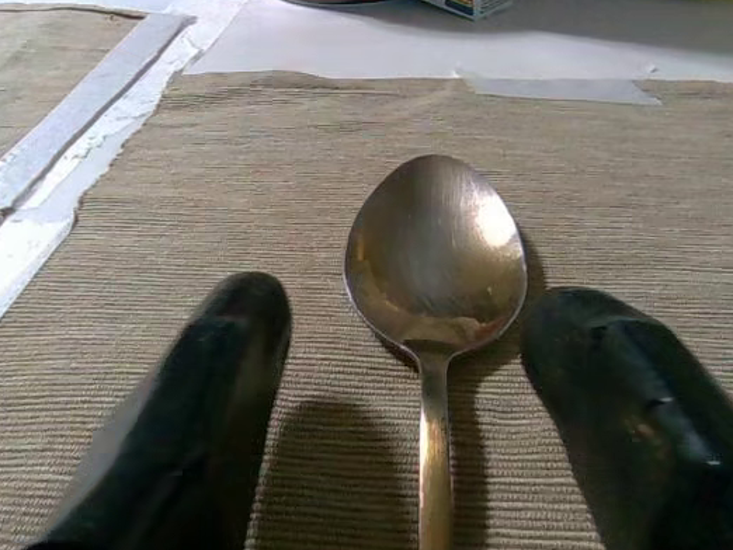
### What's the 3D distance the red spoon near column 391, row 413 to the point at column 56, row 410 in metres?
Not in view.

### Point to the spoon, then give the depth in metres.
column 436, row 275, 0.126 metres

